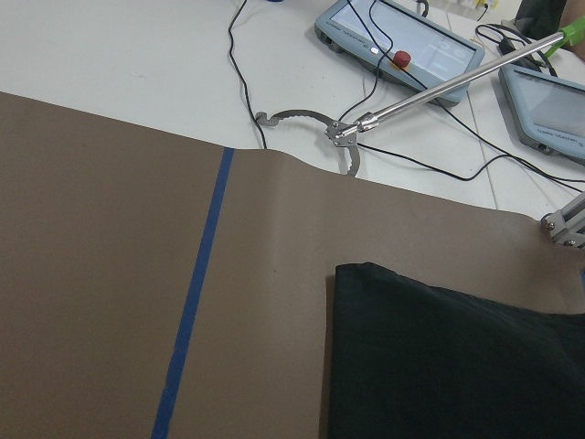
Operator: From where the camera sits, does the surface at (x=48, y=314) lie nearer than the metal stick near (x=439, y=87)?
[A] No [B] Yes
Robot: B
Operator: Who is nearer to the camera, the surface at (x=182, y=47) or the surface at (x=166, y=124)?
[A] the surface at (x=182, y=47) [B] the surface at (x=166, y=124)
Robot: B
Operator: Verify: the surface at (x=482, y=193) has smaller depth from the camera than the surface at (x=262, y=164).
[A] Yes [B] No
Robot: B
